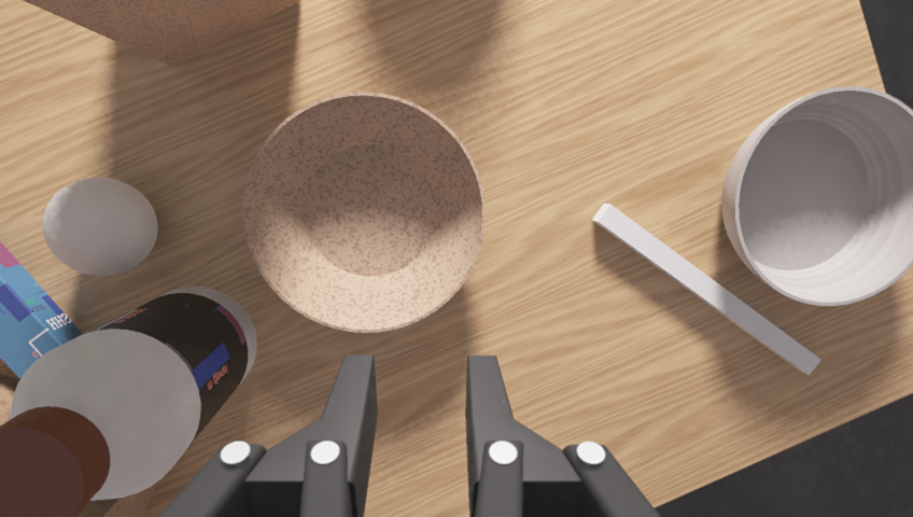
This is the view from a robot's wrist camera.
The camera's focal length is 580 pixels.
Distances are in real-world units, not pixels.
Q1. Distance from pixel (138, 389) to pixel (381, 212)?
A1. 122mm.

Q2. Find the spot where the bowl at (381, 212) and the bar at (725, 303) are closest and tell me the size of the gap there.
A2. 57mm.

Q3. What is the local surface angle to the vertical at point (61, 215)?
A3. 67°.

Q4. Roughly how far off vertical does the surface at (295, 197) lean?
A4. 45°.

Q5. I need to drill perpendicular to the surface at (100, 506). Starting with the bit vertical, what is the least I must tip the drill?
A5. 90°.

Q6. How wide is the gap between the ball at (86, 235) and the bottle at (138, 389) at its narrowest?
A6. 15mm.

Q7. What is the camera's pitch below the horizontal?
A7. 80°.

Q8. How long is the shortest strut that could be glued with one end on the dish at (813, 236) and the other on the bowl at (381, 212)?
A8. 105mm.

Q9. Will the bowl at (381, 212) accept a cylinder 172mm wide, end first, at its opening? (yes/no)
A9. No.

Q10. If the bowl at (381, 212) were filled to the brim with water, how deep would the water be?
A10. 25mm.

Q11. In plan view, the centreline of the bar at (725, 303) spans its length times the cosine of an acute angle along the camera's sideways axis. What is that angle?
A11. 35°.

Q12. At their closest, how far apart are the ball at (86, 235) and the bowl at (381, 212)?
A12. 39mm.

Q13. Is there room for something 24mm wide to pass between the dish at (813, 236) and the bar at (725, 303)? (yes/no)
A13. No.

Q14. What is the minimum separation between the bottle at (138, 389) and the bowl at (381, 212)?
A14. 24mm.

